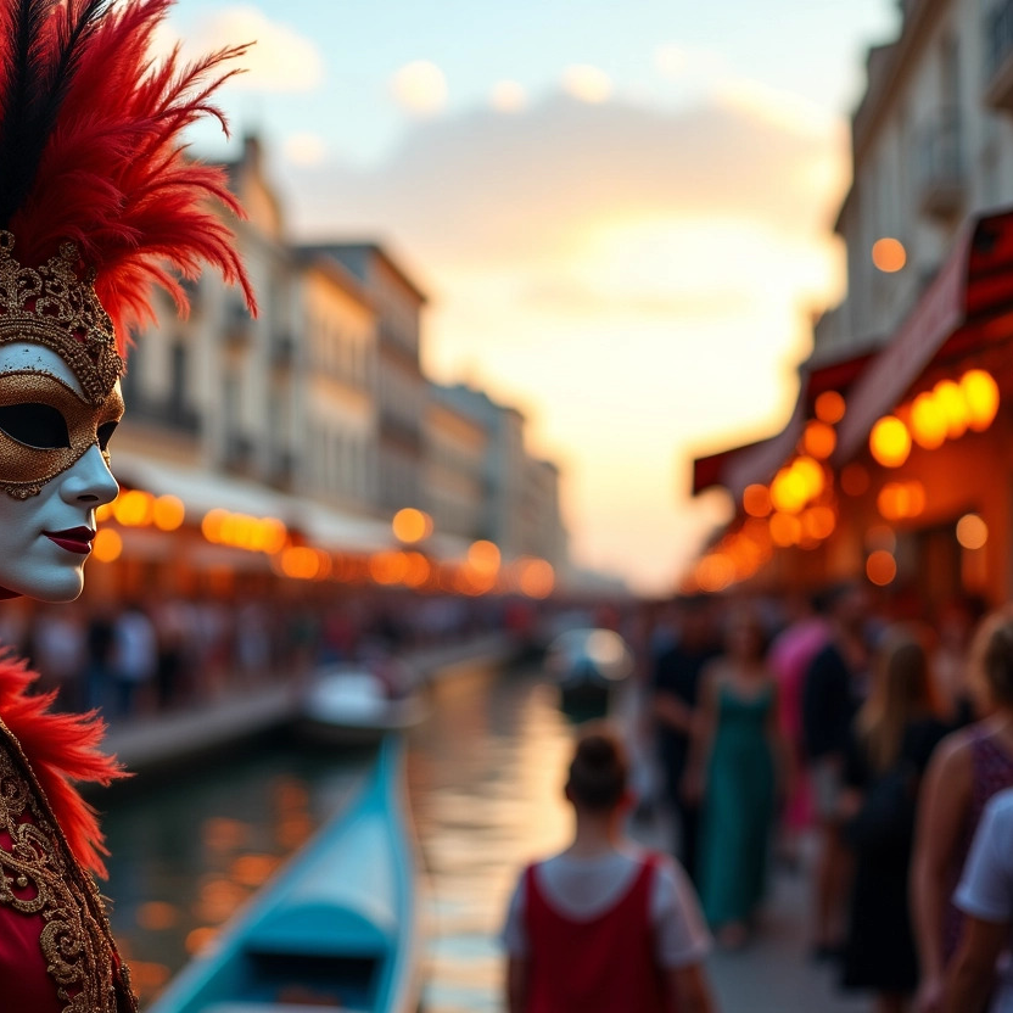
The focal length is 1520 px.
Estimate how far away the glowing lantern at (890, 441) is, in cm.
1050.8
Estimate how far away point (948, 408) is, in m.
9.016
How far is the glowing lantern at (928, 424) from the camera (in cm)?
957.8
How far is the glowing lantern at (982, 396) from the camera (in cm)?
842.2
